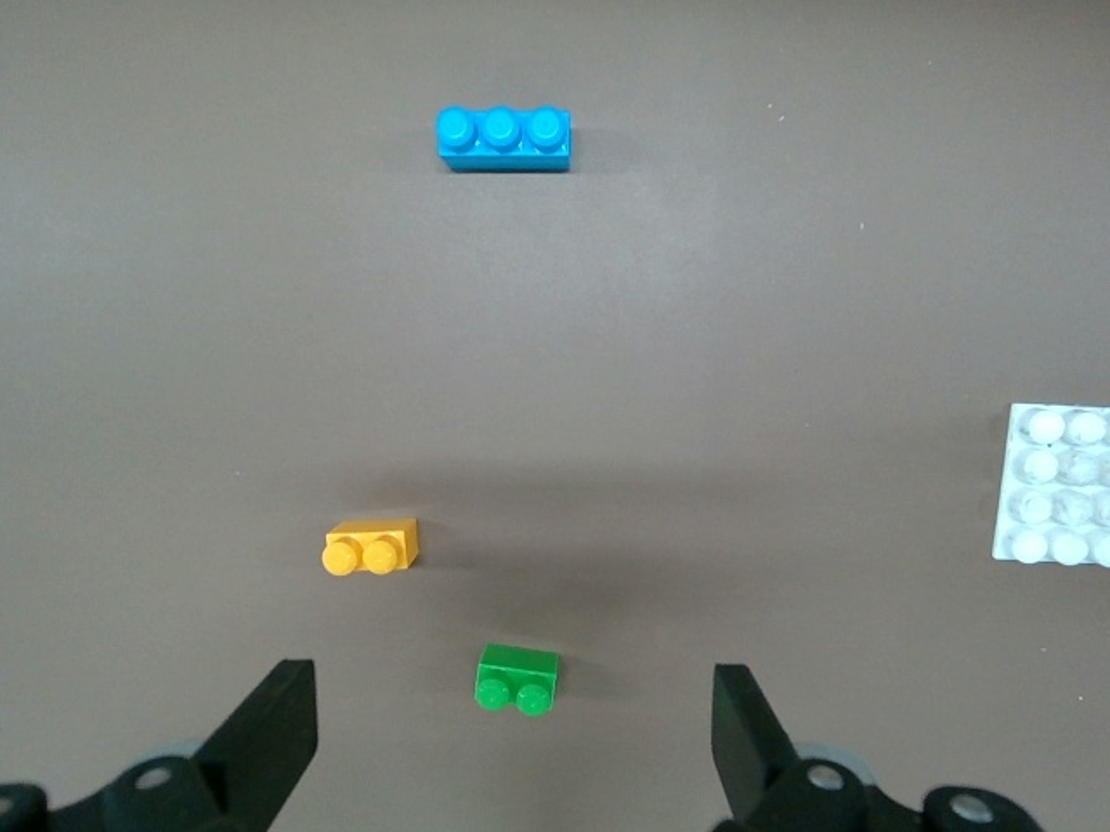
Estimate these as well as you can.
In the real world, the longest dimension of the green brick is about 62 millimetres.
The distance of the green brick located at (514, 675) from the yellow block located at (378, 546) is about 148 millimetres.
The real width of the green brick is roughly 43 millimetres.
